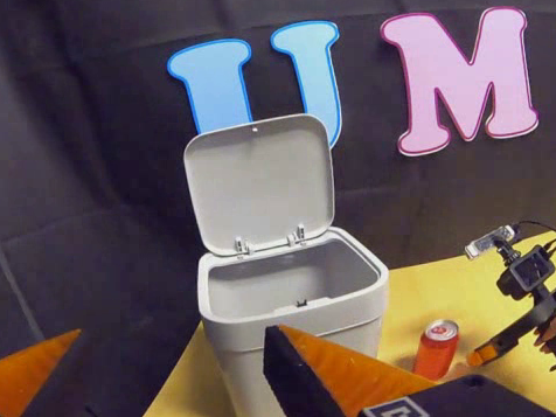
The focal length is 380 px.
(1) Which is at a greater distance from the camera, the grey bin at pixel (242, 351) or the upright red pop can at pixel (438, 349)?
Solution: the upright red pop can
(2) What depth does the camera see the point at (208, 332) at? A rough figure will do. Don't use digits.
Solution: forty centimetres
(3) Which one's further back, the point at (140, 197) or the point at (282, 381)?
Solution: the point at (140, 197)
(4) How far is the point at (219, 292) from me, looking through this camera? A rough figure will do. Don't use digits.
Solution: fifty-four centimetres
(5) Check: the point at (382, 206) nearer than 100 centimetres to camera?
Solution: yes
